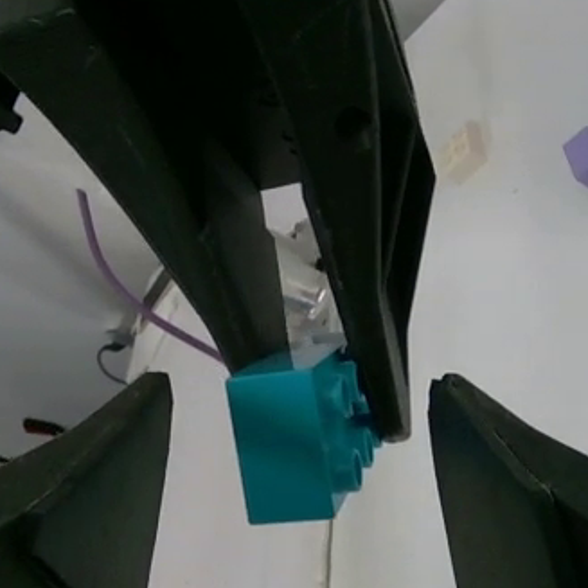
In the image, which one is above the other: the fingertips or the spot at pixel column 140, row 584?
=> the fingertips
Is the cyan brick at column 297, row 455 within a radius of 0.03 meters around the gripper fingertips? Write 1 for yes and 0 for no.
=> 1
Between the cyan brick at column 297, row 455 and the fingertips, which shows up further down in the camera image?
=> the cyan brick at column 297, row 455
